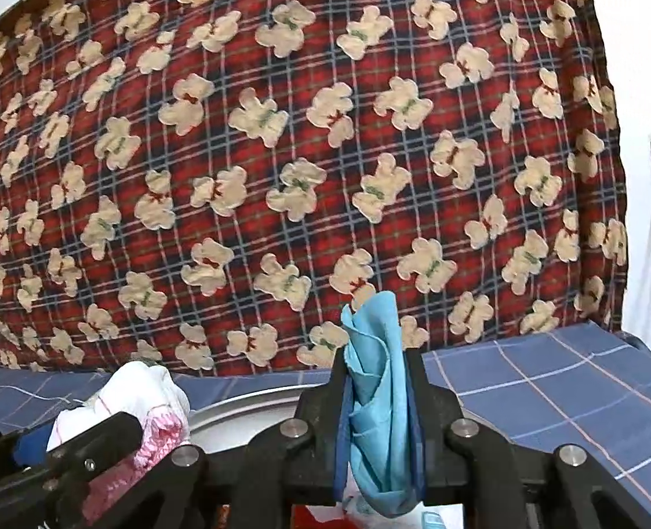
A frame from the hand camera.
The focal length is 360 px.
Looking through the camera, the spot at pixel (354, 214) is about 17 in away.
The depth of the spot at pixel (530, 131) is 16 in.
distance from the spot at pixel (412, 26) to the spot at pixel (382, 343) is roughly 18 in
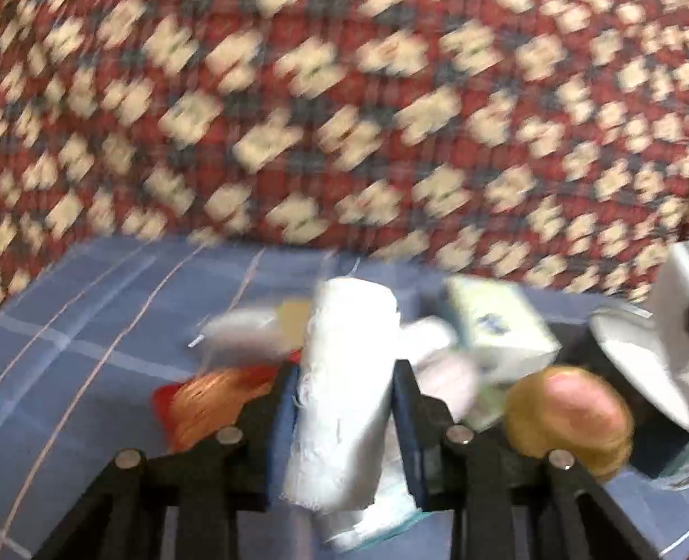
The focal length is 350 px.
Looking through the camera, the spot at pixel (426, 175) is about 17 in away.
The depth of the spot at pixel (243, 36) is 13 in.
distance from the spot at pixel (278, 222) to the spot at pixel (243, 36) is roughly 10 in
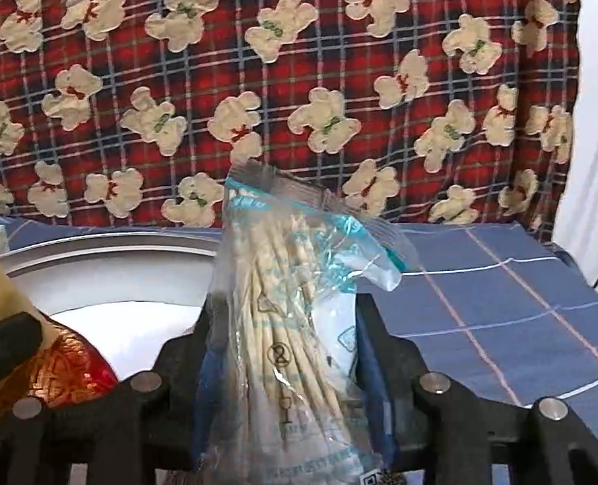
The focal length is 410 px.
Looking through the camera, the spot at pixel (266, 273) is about 4 in away.
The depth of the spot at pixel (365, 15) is 15 in.
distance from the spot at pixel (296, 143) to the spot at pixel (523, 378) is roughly 13 in
